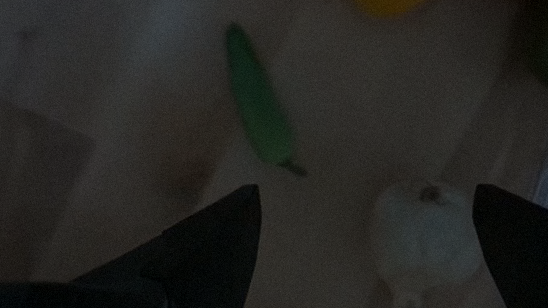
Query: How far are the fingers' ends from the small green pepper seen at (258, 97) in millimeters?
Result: 61 millimetres
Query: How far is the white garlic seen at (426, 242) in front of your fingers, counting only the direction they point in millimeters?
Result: 23 millimetres
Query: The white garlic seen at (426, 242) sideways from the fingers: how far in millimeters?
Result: Right by 24 millimetres
